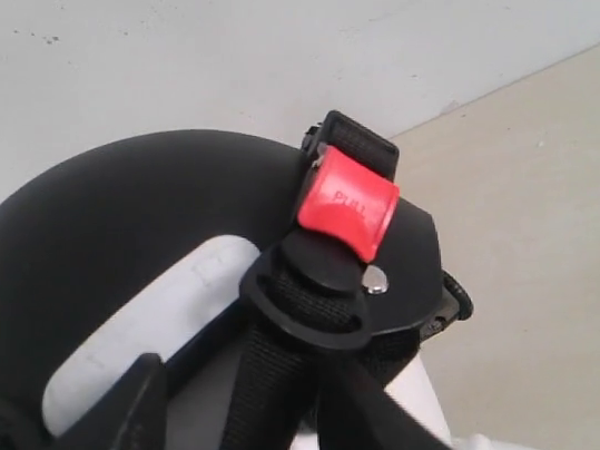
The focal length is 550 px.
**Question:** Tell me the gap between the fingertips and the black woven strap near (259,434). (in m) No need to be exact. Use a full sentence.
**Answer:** The distance separating the black woven strap near (259,434) from the fingertips is 0.01m.

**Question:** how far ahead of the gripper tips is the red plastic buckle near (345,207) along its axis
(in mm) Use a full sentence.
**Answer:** The forward distance from the fingertips along the gripper's pointing direction to the red plastic buckle near (345,207) is 32mm.

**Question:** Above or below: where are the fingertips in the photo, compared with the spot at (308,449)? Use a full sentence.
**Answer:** In the photo, the fingertips are above the spot at (308,449).

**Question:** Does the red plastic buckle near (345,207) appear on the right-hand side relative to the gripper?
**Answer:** Yes.

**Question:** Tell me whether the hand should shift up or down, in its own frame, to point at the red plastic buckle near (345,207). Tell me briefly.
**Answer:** Shift up.

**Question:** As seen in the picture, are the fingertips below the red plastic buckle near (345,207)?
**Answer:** Yes.

